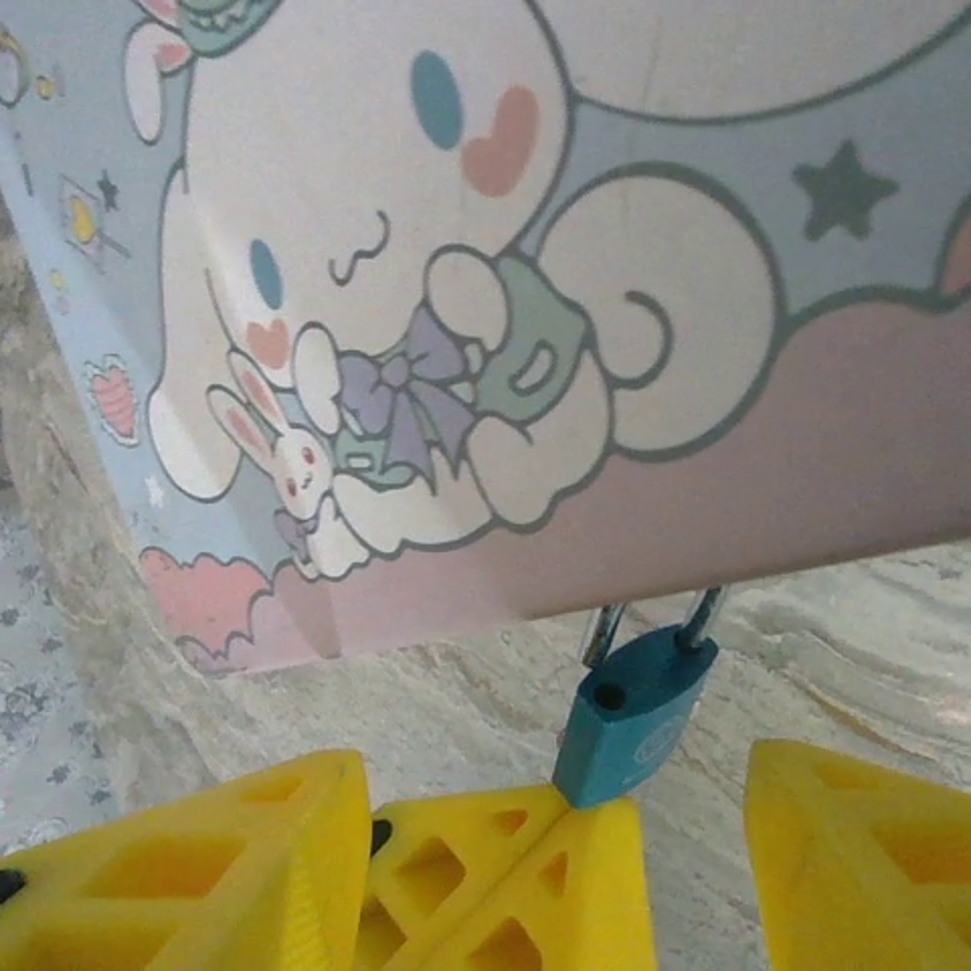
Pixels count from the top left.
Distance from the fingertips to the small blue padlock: 2 centimeters.
